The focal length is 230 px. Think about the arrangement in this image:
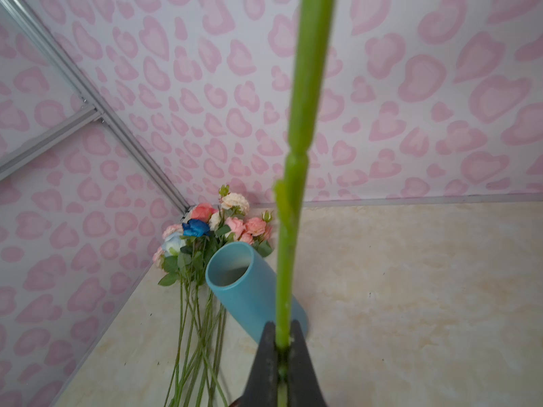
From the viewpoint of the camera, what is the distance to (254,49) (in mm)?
445

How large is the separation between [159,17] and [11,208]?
52.1 cm

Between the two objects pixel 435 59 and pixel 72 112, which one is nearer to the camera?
pixel 435 59

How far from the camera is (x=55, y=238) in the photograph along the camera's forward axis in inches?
23.84

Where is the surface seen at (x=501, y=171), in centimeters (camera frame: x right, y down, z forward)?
(44.8, -5.8, 42.7)

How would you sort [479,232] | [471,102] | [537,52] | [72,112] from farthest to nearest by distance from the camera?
[72,112] > [479,232] > [471,102] > [537,52]

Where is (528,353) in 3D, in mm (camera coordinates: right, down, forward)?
(339, 184, 285)

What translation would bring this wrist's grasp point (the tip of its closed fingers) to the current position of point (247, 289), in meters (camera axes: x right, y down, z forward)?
(-0.032, 0.049, 0.188)

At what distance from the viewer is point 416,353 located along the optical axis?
1.084 feet

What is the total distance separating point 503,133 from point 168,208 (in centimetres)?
94.6

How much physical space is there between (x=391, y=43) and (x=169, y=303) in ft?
2.296

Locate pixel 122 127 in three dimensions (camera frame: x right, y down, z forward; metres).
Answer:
(-0.455, -0.218, 0.720)

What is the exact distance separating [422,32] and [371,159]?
229mm

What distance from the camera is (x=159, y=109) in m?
0.633

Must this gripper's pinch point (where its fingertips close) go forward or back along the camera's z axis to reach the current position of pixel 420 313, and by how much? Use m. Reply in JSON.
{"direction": "forward", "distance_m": 0.268}

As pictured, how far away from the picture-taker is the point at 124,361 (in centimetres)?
52.9

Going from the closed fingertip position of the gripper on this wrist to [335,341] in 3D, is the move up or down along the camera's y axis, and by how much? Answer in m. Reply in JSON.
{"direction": "down", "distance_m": 0.170}

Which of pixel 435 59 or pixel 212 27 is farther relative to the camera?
pixel 212 27

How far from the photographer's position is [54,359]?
1.958 feet

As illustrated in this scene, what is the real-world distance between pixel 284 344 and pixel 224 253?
0.257 m

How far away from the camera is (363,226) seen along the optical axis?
0.518 metres

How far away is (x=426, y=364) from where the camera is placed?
0.319m

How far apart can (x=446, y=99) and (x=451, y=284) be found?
29.6cm

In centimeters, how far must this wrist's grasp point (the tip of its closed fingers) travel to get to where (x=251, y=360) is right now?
39.5

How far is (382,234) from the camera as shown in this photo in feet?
1.585

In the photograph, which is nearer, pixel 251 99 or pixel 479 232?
pixel 479 232

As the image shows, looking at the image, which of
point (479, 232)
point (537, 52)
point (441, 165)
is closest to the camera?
point (537, 52)
